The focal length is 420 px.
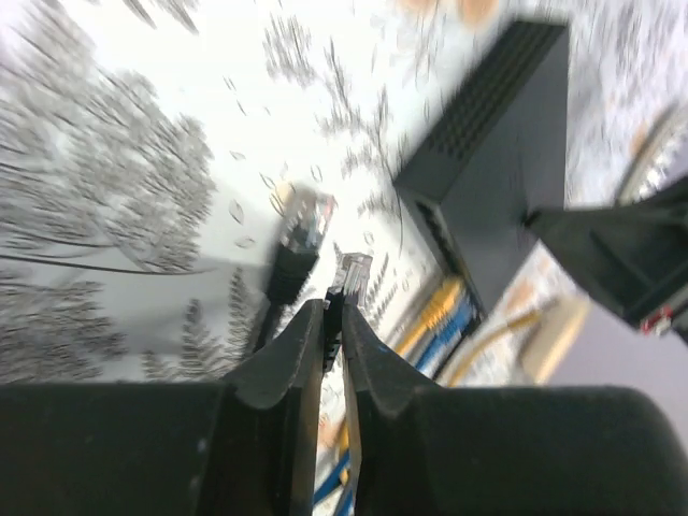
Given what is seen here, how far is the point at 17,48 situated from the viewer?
78 millimetres

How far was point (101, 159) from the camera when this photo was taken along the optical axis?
97 millimetres

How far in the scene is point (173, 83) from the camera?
3.95 inches

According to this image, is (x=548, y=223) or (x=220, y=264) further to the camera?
(x=548, y=223)

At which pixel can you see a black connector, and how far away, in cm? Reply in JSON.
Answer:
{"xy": [298, 242], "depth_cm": 15.4}

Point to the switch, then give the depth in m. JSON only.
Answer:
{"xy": [489, 161], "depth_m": 0.182}

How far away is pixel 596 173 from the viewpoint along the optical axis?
43.1 cm

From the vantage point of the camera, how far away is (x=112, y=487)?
0.029m

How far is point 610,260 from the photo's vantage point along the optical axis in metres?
0.253

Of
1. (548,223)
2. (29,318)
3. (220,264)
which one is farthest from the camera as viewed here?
(548,223)

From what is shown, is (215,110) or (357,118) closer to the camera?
(215,110)

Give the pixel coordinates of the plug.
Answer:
(353,274)

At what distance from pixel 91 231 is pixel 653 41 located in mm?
461

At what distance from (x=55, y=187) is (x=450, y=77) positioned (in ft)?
0.502

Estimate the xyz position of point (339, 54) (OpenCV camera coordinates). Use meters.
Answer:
(0.001, -0.065, 0.131)

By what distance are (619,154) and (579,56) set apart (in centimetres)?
26.2

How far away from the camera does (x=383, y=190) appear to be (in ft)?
0.594

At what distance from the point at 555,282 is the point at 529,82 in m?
0.431

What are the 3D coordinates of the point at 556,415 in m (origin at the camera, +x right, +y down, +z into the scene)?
(0.017, 0.012, 0.032)

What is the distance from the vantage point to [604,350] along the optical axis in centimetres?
72.4
